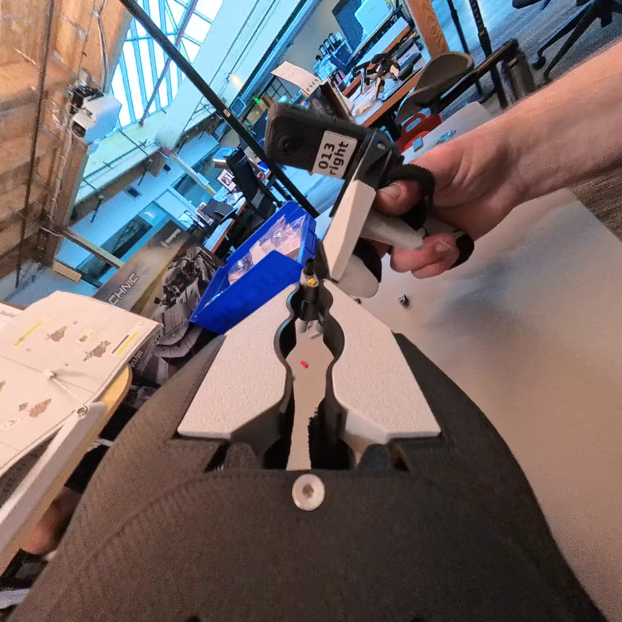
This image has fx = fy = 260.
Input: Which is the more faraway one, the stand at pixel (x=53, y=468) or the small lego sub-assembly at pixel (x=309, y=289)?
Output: The stand
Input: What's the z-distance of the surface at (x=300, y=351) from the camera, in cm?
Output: 39.0 centimetres
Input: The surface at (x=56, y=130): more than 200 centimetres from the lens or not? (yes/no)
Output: Yes
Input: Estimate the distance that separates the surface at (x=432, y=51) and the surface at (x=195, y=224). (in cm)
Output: 367.1 centimetres
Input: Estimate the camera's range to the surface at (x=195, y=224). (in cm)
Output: 410.0 centimetres
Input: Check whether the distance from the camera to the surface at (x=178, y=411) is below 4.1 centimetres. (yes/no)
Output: No
